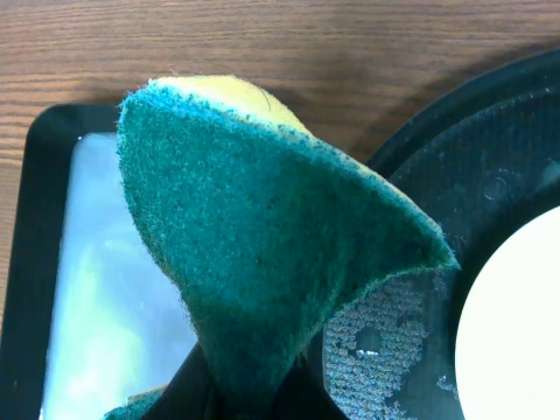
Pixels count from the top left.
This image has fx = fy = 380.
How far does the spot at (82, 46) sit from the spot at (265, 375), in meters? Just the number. 0.316
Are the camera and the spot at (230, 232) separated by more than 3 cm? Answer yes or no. yes
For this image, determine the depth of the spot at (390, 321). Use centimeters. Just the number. 23.5
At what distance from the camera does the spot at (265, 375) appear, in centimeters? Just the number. 7.0
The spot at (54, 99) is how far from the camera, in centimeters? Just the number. 28.8
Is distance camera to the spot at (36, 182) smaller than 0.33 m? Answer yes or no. yes
